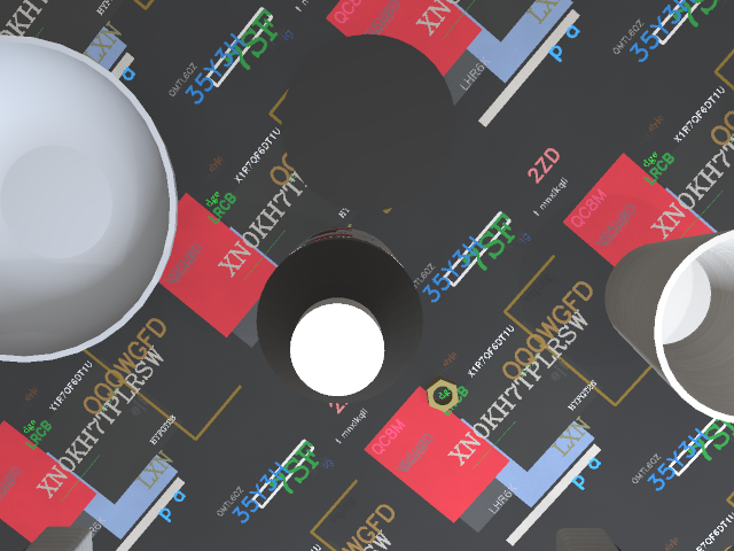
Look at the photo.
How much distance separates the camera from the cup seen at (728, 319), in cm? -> approx. 36.4 cm
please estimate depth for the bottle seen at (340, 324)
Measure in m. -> approx. 0.218 m
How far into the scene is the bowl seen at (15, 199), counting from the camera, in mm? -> approx. 365 mm
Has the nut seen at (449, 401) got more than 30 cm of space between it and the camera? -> yes
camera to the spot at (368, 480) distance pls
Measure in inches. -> approx. 15.4 in
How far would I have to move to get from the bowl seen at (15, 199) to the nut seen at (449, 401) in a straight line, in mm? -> approx. 260 mm
